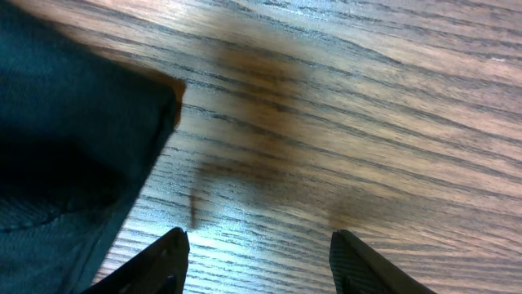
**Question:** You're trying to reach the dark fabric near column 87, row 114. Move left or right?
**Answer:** Left

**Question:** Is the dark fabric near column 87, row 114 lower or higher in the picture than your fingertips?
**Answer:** Higher

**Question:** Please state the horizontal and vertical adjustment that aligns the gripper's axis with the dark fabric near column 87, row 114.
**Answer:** Left 57 mm / up 44 mm

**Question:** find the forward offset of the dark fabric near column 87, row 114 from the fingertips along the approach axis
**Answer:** Around 12 mm

